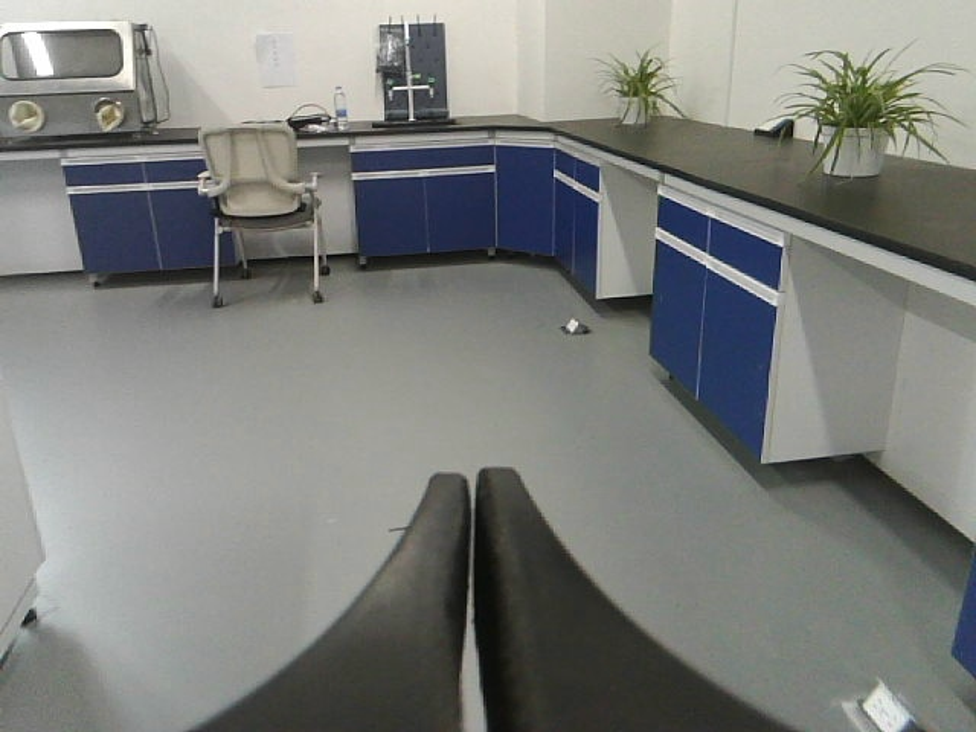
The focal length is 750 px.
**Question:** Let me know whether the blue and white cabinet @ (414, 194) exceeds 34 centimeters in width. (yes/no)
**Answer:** Yes

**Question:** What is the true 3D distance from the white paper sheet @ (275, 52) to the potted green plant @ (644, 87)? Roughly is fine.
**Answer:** Roughly 213 centimeters

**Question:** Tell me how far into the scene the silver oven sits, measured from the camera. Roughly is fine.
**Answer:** Roughly 384 centimeters

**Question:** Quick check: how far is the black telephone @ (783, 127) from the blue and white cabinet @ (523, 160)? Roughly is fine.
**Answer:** Roughly 139 centimeters

